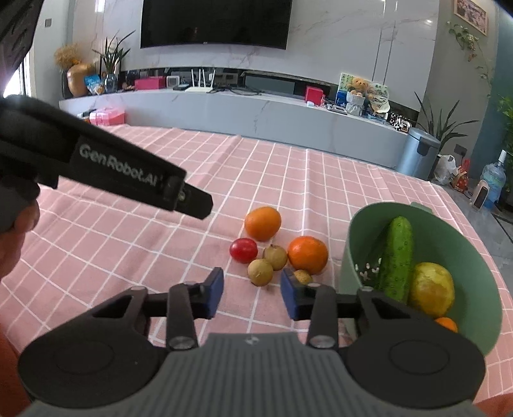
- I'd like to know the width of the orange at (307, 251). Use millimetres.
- 44 millimetres
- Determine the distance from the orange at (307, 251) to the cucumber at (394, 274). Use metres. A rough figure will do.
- 0.09 metres
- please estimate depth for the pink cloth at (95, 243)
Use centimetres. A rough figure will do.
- 25 centimetres
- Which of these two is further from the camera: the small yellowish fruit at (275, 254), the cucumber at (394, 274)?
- the small yellowish fruit
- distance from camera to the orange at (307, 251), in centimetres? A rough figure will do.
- 24 centimetres
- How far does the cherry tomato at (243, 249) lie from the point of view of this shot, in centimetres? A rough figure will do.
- 25 centimetres
